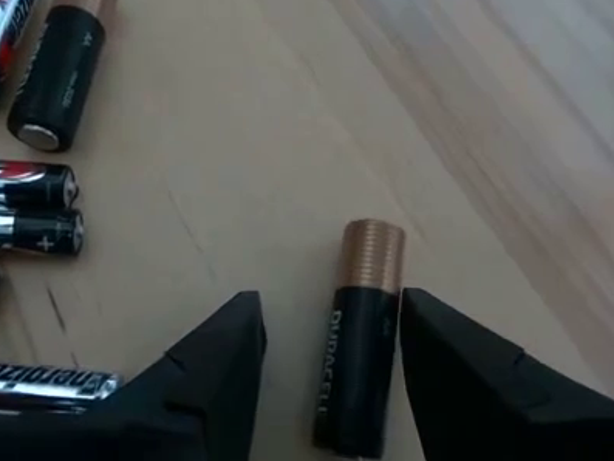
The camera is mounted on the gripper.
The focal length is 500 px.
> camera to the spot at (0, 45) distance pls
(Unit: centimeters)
10.9 centimeters
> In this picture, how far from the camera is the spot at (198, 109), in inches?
4.9 inches
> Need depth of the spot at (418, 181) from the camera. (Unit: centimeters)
13.3 centimeters
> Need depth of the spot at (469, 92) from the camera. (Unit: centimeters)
14.8 centimeters
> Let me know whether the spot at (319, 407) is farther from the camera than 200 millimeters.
No
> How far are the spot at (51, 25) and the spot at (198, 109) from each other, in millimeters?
39 millimeters
